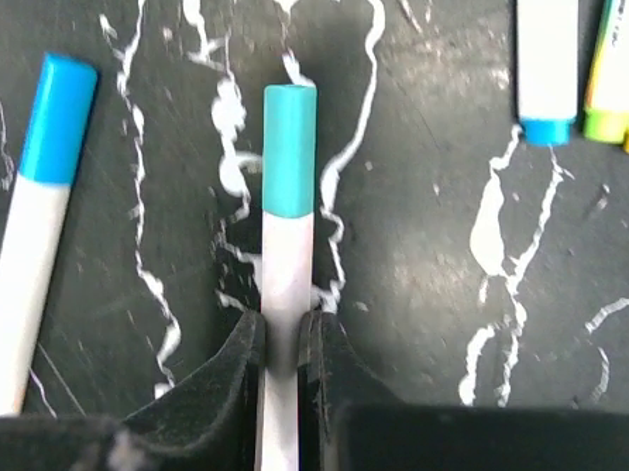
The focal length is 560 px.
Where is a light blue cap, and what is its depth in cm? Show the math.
Pixel: (542, 133)
Edges: (525, 132), (570, 132)
Size in the image = 570 - 525 = 45 px
Actual size ≈ 1.0 cm
Distance from the camera = focal length × actual size / size in the image = 560 × 1.0 / 45 = 12.4 cm
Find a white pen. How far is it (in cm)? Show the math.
Pixel: (66, 88)
Edges: (5, 233), (57, 245)
Size in the image = √((57 - 5)² + (245 - 233)²) = 53 px
Actual size ≈ 1.3 cm
Distance from the camera = focal length × actual size / size in the image = 560 × 1.3 / 53 = 13.7 cm
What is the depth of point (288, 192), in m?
0.13
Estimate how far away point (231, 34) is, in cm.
13.4
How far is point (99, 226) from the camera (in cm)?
14.8
